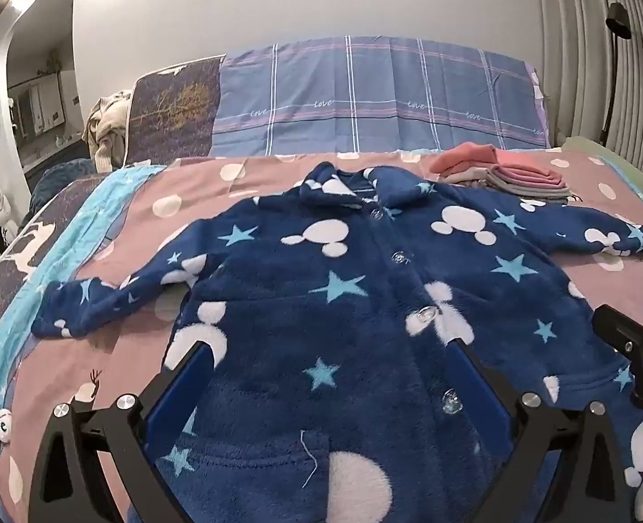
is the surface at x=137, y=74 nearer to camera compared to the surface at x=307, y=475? No.
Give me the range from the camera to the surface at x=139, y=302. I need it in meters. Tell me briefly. Maybe 0.260 m.
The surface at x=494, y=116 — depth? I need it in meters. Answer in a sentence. The depth is 0.873 m.
